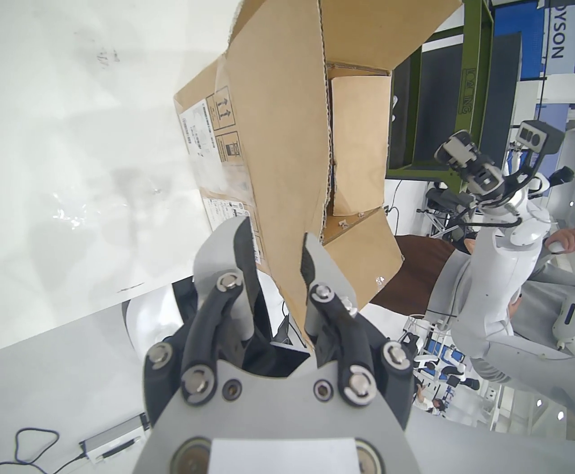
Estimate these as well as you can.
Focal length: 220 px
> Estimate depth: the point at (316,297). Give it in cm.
It's roughly 8.7 centimetres from the lens.
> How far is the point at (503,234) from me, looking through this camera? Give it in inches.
Approximately 16.0 inches.
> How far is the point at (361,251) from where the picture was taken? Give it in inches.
14.3 inches or so.
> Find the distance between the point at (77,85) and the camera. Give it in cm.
That's 22.1 centimetres.
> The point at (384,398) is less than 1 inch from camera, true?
no
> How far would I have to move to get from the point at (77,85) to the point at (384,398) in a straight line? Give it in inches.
Around 14.9 inches, point to point.
